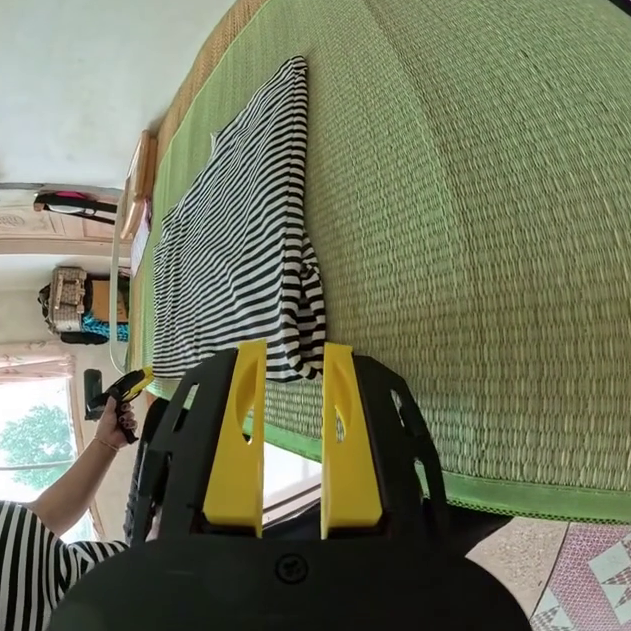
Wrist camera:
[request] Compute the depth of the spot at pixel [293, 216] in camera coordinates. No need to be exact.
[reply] 27 centimeters
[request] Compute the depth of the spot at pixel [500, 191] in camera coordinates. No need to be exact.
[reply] 14 centimeters
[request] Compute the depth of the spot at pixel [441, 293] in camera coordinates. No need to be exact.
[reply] 17 centimeters
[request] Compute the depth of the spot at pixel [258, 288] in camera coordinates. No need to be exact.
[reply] 29 centimeters
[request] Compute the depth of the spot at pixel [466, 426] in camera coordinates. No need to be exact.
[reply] 14 centimeters
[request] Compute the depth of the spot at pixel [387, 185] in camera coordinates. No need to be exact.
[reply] 20 centimeters
